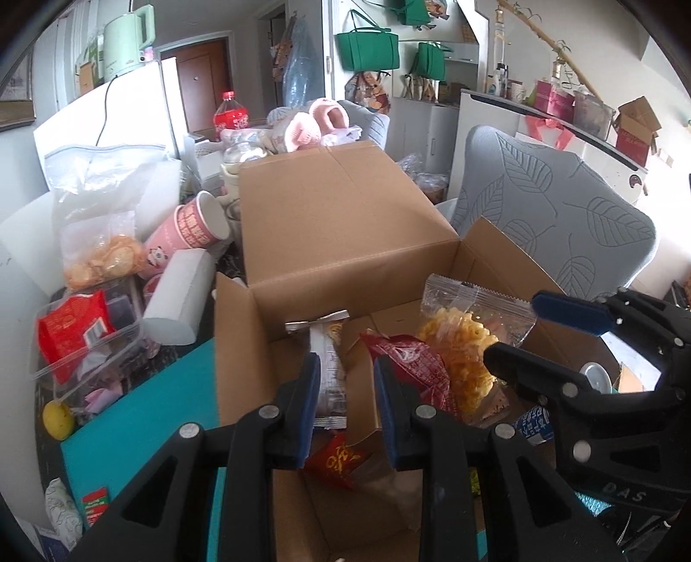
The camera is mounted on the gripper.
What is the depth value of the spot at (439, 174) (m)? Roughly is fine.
About 1.73 m

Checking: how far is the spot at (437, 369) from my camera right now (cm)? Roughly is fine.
About 15 cm

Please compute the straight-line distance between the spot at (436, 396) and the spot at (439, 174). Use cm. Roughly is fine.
About 195 cm

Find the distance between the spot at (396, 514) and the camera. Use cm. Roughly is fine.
About 16 cm

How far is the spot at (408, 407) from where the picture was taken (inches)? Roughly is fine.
About 3 in

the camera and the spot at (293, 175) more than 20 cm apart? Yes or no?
Yes

